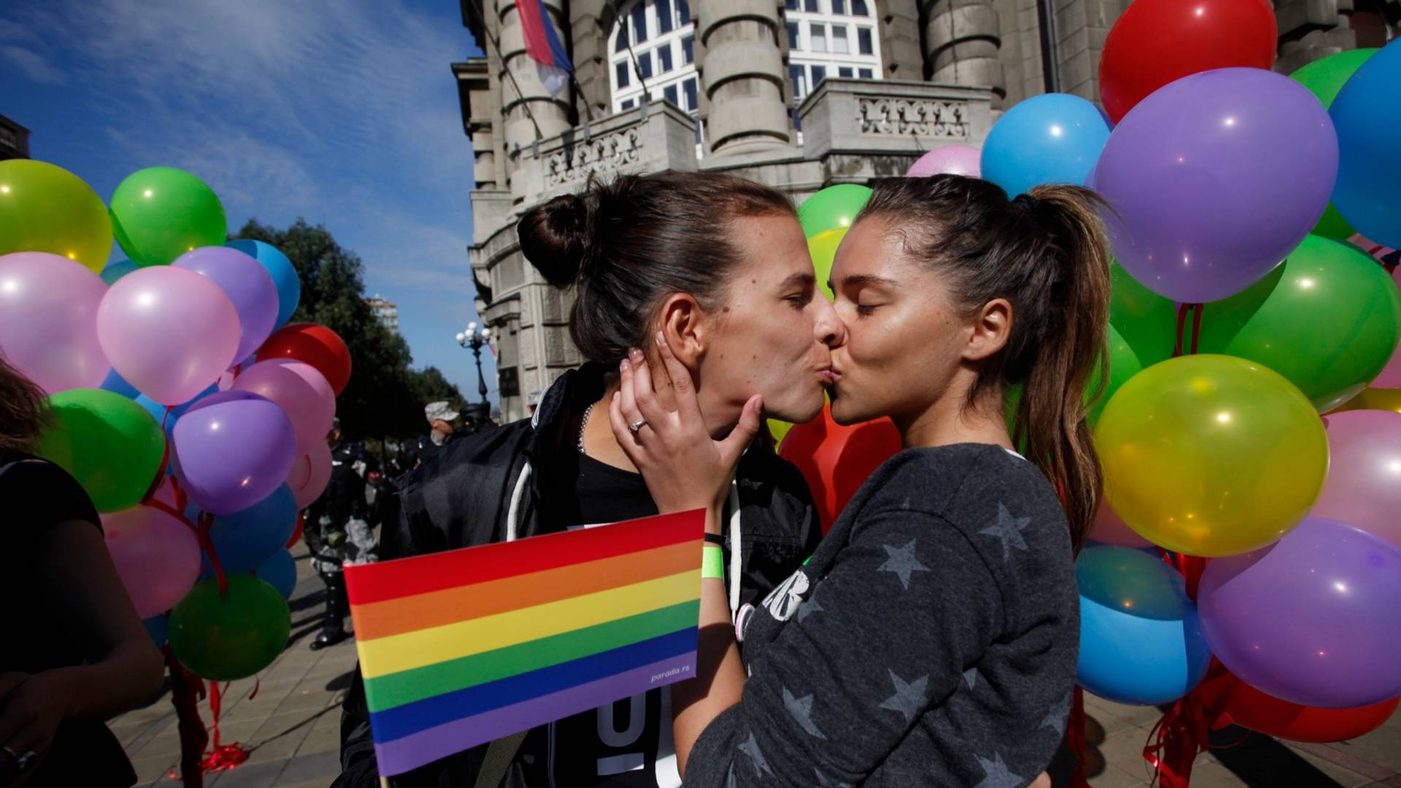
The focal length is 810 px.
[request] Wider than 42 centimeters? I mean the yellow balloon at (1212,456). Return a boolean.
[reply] False
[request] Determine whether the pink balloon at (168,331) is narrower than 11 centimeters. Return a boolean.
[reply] False
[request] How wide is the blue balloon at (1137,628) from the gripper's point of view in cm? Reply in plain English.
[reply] Best guess: 21.7 centimeters.
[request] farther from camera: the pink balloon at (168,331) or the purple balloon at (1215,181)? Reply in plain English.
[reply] the pink balloon
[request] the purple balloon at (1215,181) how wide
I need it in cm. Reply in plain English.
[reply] That'd be about 23.9 centimeters.
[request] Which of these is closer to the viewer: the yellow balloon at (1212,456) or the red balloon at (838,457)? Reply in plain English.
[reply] The yellow balloon is nearer the lens.
